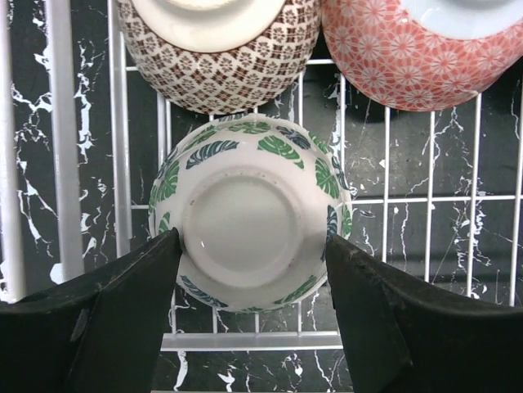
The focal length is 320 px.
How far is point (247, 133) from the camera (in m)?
0.144
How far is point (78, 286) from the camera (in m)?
0.083
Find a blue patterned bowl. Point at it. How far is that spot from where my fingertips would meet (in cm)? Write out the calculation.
Where the fingertips would meet: pixel (251, 239), depth ≈ 14.9 cm
Blue patterned bowl: pixel (251, 188), depth ≈ 13.1 cm
Forward = object depth - fingertip depth = 13.1 - 14.9 = -1.8 cm
Right of the fingertips ≈ 0.0 cm
Down from the fingertips ≈ -2.3 cm
Distance = √(forward² + right² + down²) = √((-1.8)² + 0.0² + (-2.3)²) = 2.9 cm
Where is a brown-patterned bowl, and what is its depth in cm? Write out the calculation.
Pixel: (231, 81)
Edges: (132, 57), (309, 57)
Span in the image = 309 - 132 = 177 px
Real span ≈ 9.5 cm
Distance from the camera = focal length · real span / span in the image = 320 · 9.5 / 177 = 17.2 cm
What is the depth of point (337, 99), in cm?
23.3
